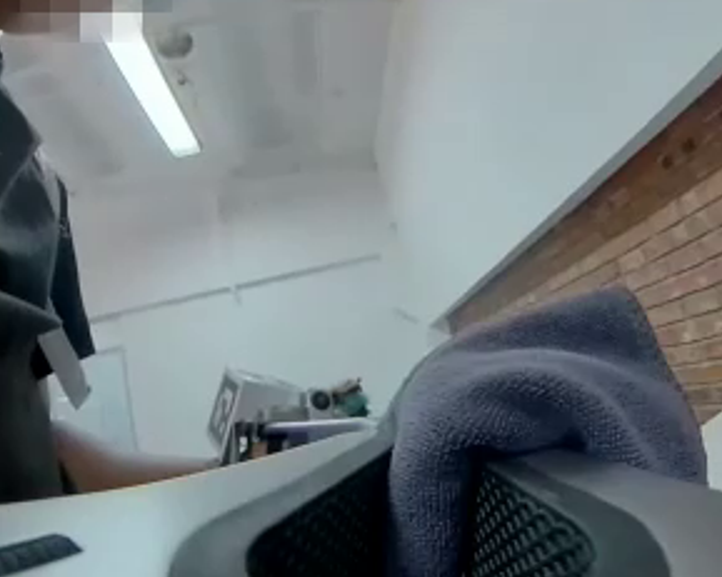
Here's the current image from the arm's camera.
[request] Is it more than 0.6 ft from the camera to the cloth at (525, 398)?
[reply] Nope.
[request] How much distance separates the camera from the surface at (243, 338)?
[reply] 9.2 ft.
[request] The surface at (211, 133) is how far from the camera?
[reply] 8.8 ft.
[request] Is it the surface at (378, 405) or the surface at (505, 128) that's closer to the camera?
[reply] The surface at (505, 128).
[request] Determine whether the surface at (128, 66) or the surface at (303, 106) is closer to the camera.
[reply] The surface at (128, 66).
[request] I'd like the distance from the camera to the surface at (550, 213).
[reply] 3.4 ft.
